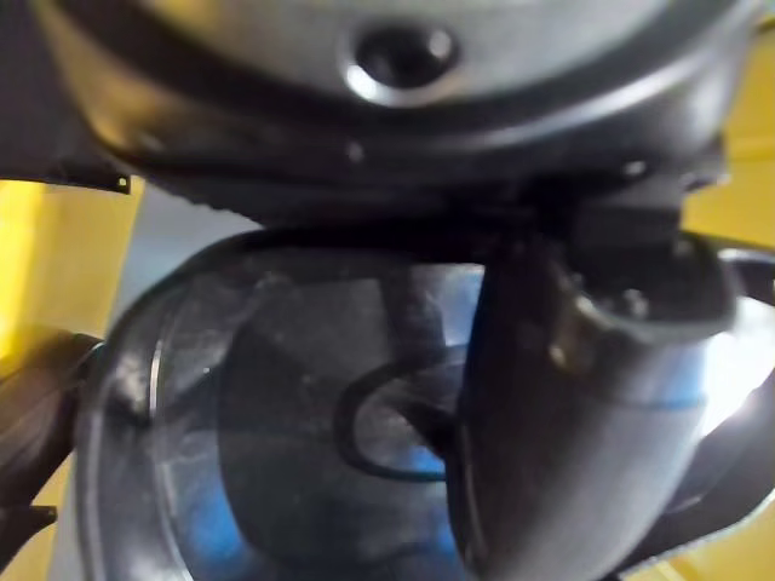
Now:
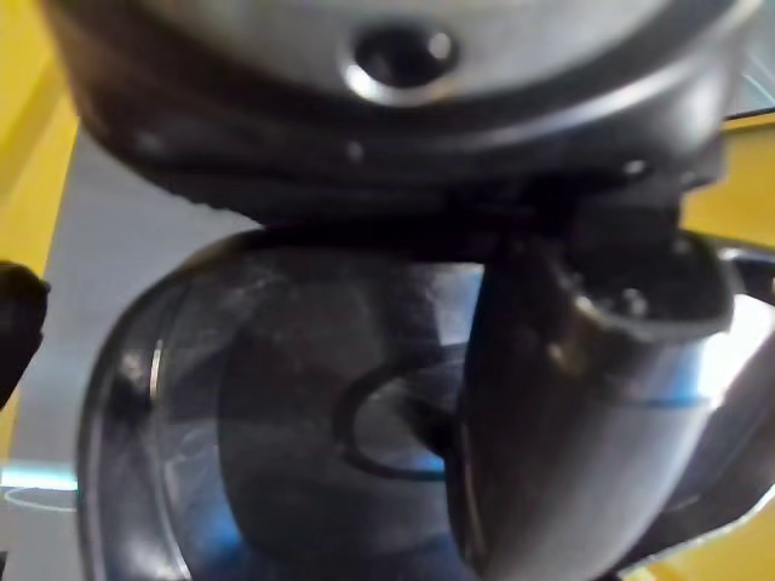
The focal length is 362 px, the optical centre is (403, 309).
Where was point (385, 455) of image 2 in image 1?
moved
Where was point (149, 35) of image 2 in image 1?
on the gripper
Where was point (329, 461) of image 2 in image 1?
moved
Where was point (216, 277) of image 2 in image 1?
on the gripper
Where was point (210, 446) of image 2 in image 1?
moved
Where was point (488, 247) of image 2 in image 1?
on the gripper
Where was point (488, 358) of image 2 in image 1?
on the gripper
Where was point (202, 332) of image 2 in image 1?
on the gripper
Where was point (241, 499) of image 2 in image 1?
moved
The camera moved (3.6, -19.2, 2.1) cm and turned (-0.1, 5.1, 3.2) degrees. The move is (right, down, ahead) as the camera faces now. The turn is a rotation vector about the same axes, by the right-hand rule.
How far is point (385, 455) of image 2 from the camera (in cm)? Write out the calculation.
Match in image 1: it moved, so can't triangulate
Estimated depth: about 9.8 cm
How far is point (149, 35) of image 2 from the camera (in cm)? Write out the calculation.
Match in image 1: it moves with the camera, so can't triangulate
Estimated depth: about 3.8 cm
